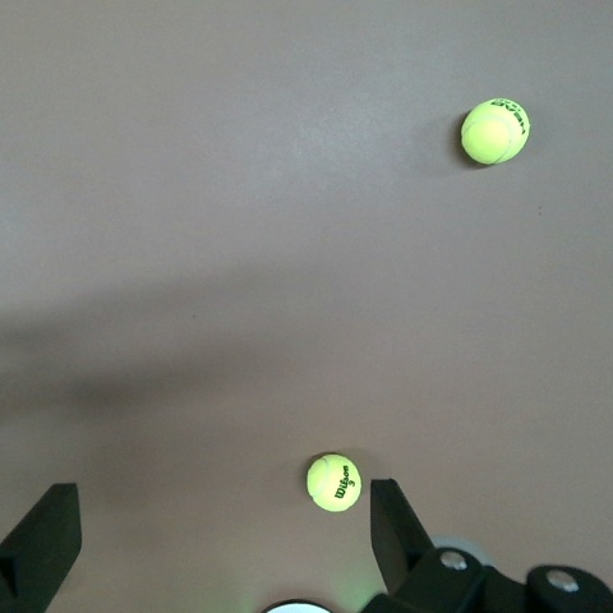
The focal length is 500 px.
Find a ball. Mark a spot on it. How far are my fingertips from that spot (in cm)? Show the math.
Where the fingertips would meet: at (225, 488), depth ≈ 16.4 cm
Ball: at (494, 130), depth ≈ 51.1 cm
Ahead = object depth − fingertip depth = 51.1 − 16.4 = 34.7 cm
Right of the fingertips ≈ 25.7 cm
Down from the fingertips ≈ -24.5 cm
Distance = √(ahead² + right² + down²) = √(34.7² + 25.7² + (-24.5)²) = 49.6 cm
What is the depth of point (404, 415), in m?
0.641
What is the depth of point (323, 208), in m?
0.588
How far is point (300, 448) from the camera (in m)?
0.655
